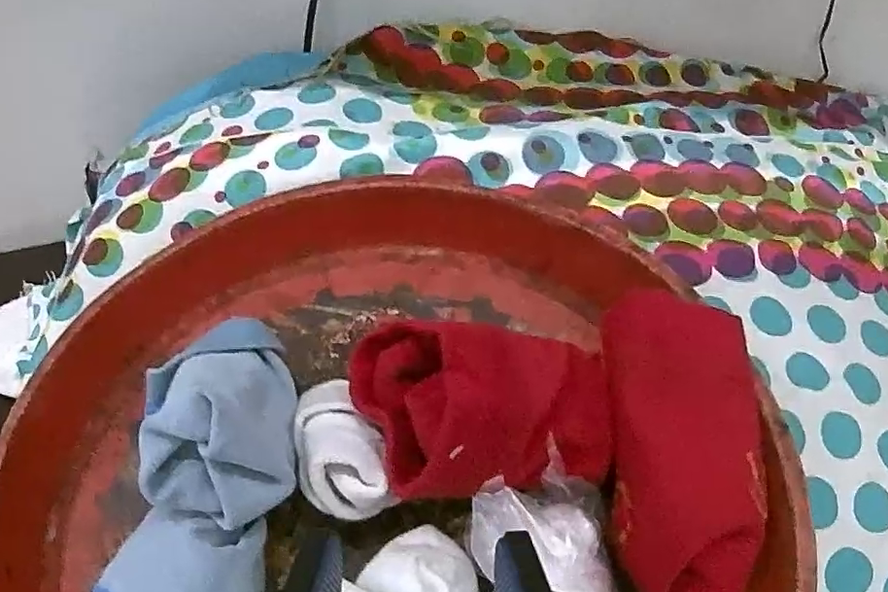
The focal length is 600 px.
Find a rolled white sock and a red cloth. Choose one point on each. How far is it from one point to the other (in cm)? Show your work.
Rolled white sock: at (338, 459), depth ≈ 18.1 cm
Red cloth: at (483, 411), depth ≈ 17.1 cm
Difference in the image plane ≈ 4.6 cm
Depth difference = 18.1 - 17.1 = 1.0 cm
Total distance = √(difference in the image plane² + depth difference²) = √(4.6² + 1.0²) = 4.7 cm
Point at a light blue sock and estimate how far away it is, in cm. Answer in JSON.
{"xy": [212, 453], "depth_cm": 16.6}
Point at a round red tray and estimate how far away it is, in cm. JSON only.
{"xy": [56, 453], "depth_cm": 24.5}
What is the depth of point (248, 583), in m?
0.191
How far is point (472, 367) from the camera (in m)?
0.175
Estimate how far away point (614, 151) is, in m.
0.322
